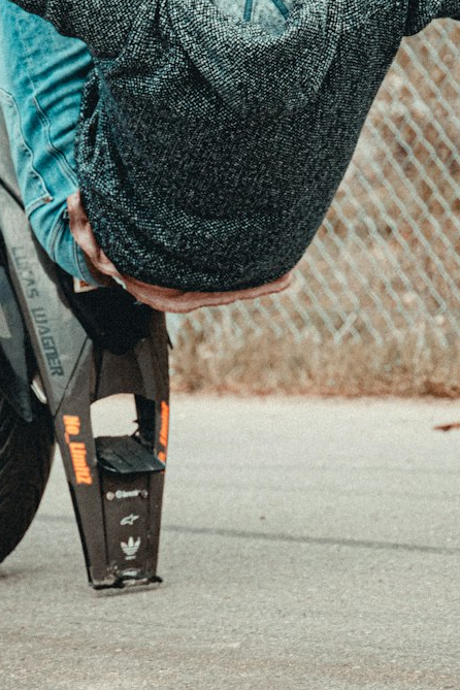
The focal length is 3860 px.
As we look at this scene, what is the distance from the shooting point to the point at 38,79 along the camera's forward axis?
7.40m

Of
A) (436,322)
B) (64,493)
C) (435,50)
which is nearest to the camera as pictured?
(64,493)

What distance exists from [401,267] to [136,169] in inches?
336

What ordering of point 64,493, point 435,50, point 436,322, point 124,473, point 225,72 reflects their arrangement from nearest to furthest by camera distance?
point 225,72 < point 124,473 < point 64,493 < point 436,322 < point 435,50

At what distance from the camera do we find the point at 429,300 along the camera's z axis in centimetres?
1494

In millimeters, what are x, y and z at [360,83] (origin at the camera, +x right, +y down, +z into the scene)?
(226, -453, 6681)

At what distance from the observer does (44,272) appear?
7.51m

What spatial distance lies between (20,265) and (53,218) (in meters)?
0.29

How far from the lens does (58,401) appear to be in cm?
744

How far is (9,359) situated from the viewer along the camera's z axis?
761 centimetres

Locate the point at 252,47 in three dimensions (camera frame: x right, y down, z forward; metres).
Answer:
(0.04, -0.48, 6.28)

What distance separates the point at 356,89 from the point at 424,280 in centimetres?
769

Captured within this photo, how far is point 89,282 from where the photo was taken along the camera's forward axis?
24.1 feet

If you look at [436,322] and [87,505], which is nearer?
[87,505]

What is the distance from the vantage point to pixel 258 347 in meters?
13.8

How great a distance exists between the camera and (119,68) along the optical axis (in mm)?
6311

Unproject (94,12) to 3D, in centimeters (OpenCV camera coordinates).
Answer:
(-22, -53, 618)

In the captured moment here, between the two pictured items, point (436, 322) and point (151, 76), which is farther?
point (436, 322)

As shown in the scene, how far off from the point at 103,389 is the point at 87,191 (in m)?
0.69

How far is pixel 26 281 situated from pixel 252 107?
1.25 m

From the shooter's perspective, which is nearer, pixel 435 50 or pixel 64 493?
pixel 64 493

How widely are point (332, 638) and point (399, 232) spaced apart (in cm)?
821

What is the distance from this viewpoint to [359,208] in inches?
611
